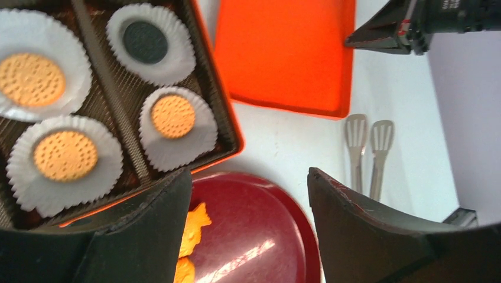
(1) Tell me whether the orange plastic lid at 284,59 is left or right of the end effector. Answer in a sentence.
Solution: To center on the orange plastic lid at 284,59, the arm must translate right.
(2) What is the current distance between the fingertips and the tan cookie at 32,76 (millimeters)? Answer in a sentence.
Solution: The gap from the gripper tips to the tan cookie at 32,76 is around 222mm.
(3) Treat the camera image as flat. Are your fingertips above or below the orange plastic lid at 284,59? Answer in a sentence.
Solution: The fingertips appear below the orange plastic lid at 284,59 in the camera image.
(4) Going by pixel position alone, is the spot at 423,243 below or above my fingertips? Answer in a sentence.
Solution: The spot at 423,243 appears below the fingertips in the frame.
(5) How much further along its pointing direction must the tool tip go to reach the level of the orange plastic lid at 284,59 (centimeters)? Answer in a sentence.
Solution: The remaining forward travel before the fingers are even with the orange plastic lid at 284,59 is 24.4cm.
